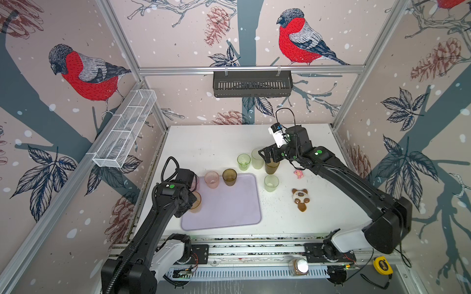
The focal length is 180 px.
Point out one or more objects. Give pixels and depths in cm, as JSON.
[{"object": "yellow tape measure", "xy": [381, 264], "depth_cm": 69.8}, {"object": "brown white bear toy", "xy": [301, 197], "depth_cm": 87.6}, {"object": "white lidded jar", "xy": [300, 266], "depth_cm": 62.4}, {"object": "black hanging wire basket", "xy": [226, 83], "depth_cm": 95.3}, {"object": "pale green short glass", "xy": [271, 181], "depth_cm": 94.1}, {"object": "white wire mesh shelf", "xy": [118, 141], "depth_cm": 74.4}]
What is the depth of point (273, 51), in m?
0.90
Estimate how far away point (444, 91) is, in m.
0.57
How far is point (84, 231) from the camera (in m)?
0.63
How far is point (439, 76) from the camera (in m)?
0.58
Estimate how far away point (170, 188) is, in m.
0.56
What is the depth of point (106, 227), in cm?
74.5
